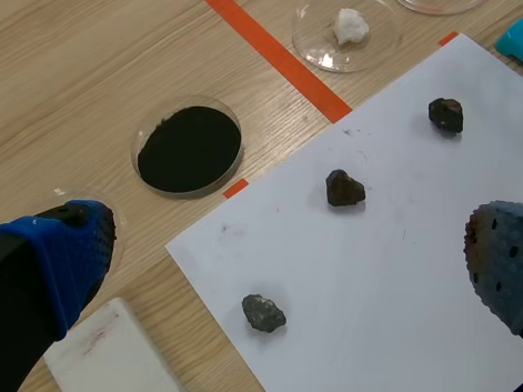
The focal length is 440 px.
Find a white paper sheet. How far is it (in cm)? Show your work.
Pixel: (389, 354)
Endpoints: (336, 124), (520, 383)
Size in pixels = √((520 - 336)² + (383 - 124)²) = 318 px
Real size ≈ 21.3 cm
Distance = focal length · real size / size in pixels = 440 · 21.3 / 318 = 29.5 cm
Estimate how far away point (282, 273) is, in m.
0.300
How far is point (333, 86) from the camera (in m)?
0.357
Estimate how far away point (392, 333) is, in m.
0.276
